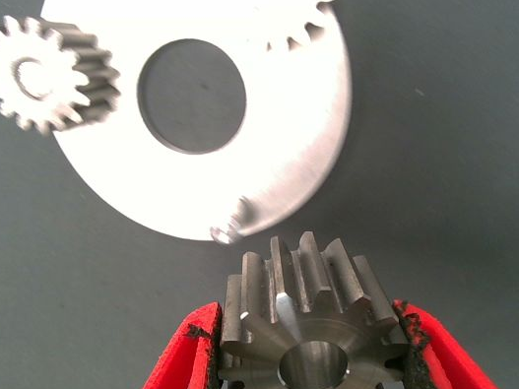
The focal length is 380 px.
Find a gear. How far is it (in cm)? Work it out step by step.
Position in the image: (313, 339)
Edge pixels: (222, 328), (404, 335)
Apparent span = sqrt((404 - 222)^2 + (335 - 328)^2) = 182 px
Real span: about 3.9 cm
Distance from the camera = focal length * real span / apparent span = 380 * 3.9 / 182 = 8.1 cm
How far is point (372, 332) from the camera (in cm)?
8.0
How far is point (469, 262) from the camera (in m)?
0.200
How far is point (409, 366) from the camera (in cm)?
8.1
